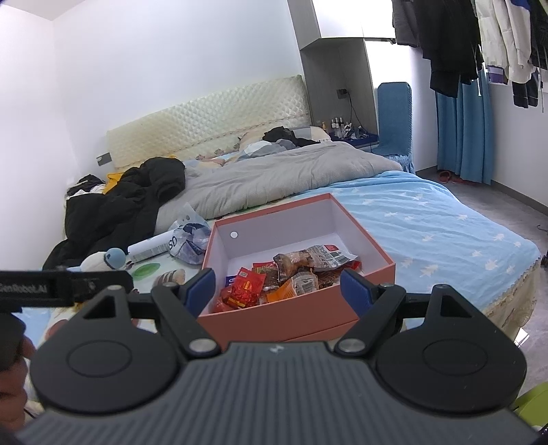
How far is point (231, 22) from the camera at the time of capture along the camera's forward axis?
173.2cm

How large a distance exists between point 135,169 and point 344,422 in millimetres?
1249

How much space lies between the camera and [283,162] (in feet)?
3.887

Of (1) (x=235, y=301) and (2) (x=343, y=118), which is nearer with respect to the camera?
(1) (x=235, y=301)

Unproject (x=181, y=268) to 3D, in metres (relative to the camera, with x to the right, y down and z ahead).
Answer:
(-0.267, 0.156, 0.660)

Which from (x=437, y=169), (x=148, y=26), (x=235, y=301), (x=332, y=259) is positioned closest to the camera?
(x=235, y=301)

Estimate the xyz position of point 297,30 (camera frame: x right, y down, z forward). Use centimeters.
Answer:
(16.7, -154.0, 173.6)

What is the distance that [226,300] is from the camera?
0.431 m

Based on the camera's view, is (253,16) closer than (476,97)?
No

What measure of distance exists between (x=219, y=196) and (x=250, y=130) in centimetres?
127.2

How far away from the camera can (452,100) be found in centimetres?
165.8

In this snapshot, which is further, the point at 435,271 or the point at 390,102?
the point at 390,102

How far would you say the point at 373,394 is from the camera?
0.128 ft

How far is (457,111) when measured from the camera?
5.390ft

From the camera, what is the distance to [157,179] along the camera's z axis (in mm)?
949

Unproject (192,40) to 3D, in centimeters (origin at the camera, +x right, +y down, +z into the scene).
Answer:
(-73.5, -148.8, 174.1)

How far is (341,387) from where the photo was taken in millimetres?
42

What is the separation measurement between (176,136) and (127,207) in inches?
50.24

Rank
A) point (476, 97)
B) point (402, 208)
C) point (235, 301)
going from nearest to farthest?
point (235, 301), point (402, 208), point (476, 97)

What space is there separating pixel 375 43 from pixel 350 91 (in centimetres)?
52.9

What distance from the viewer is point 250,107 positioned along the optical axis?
1.976 meters

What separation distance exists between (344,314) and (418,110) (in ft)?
6.991

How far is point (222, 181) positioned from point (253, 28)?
1665mm
